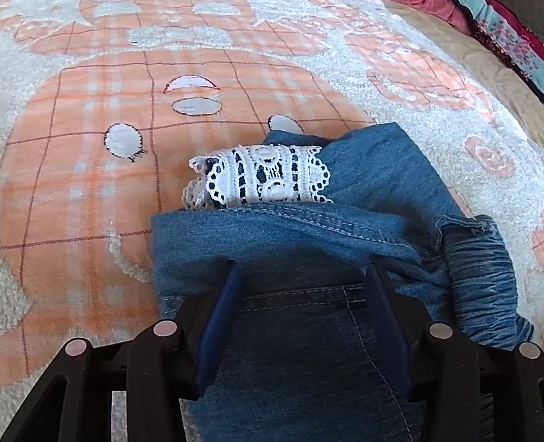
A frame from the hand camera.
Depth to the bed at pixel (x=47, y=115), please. 16.7 centimetres
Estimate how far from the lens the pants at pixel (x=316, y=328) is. 10.9 centimetres
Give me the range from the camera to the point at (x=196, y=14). 29.8 centimetres
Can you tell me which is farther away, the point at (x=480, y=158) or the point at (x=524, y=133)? The point at (x=524, y=133)
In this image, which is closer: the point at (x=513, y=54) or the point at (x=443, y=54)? The point at (x=443, y=54)
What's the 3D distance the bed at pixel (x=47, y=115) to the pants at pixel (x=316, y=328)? 21.3 centimetres
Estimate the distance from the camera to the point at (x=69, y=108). 17.6 centimetres
